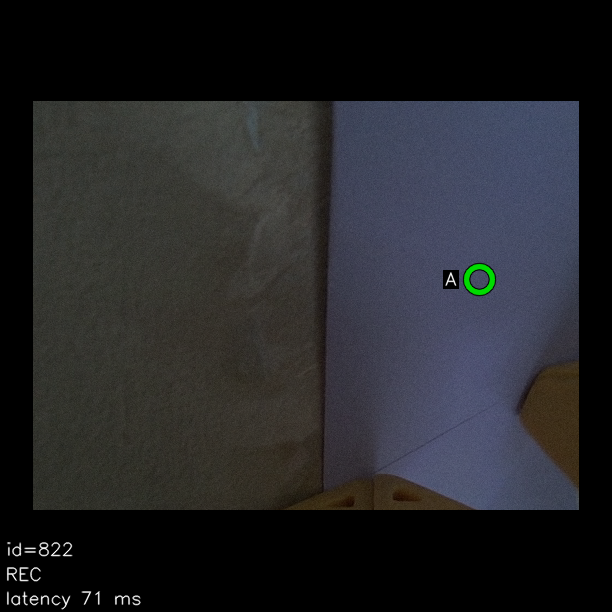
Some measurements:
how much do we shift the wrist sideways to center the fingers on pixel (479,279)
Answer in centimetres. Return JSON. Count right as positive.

{"right_cm": 2.3}

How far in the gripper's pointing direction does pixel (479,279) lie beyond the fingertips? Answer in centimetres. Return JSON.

{"result_cm": 1.6}

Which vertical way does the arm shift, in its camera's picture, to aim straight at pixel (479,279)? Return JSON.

{"result": "up"}

